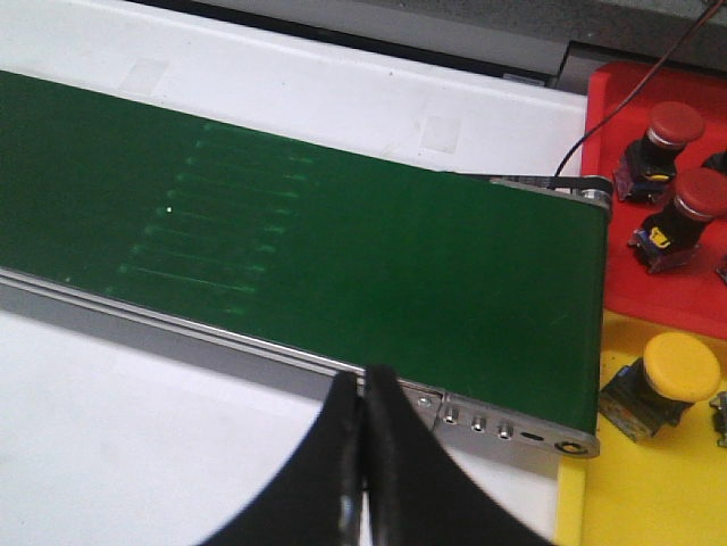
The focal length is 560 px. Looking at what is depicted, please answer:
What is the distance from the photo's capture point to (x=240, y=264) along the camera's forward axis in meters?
0.331

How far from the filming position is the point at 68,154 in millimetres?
376

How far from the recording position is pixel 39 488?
12.91 inches

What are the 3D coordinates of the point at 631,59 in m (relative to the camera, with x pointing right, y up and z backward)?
(0.230, 0.170, -0.479)

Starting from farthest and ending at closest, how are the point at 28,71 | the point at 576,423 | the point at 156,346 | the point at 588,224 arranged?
the point at 28,71 > the point at 156,346 > the point at 588,224 > the point at 576,423

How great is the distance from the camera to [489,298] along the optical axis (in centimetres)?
32.2

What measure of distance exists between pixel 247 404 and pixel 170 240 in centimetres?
11.3

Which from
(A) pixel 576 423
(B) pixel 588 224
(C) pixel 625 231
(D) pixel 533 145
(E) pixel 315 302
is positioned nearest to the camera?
(A) pixel 576 423

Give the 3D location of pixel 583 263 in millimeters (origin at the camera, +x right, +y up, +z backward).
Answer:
(133, -2, -335)

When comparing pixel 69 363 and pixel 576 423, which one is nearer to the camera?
pixel 576 423

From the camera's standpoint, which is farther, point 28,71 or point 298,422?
point 28,71

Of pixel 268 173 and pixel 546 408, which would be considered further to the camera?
pixel 268 173

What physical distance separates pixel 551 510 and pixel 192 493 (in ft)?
0.681

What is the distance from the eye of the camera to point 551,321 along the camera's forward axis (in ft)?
1.031

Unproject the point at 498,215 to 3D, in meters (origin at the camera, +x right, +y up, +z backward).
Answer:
(0.087, 0.028, -0.354)

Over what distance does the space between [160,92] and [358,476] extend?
0.505 meters

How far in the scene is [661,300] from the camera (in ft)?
1.308

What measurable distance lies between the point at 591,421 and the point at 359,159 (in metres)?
0.211

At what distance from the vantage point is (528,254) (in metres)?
0.339

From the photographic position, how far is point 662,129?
38.7 centimetres

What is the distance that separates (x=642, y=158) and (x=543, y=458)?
23.3cm

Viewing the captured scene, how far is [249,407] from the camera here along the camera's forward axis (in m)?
0.356

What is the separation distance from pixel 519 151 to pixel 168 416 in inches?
13.51
